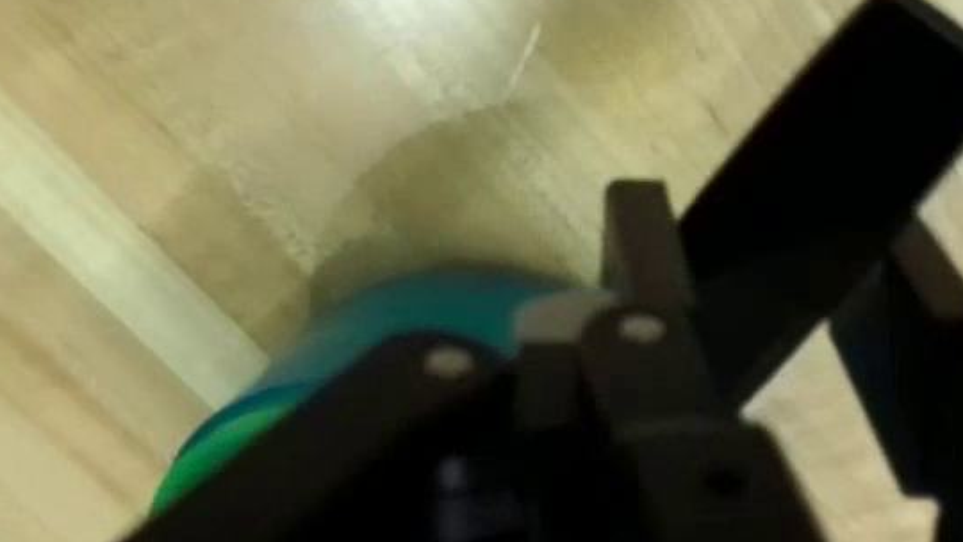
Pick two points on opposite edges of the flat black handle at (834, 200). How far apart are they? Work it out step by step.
True size ≈ 2.0 cm
Edges: (750, 130), (886, 243)
Size in pixels = √((886 - 750)² + (243 - 130)²) = 177 px
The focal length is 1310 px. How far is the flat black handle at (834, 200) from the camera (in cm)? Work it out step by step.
Depth = focal length × true size / size in pixels = 1310 × 2.0 / 177 = 14.8 cm
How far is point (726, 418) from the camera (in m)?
0.110
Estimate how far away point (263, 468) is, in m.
0.103
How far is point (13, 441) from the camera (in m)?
0.343
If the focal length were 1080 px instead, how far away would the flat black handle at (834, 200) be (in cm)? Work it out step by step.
Depth = focal length × true size / size in pixels = 1080 × 2.0 / 177 = 12.2 cm
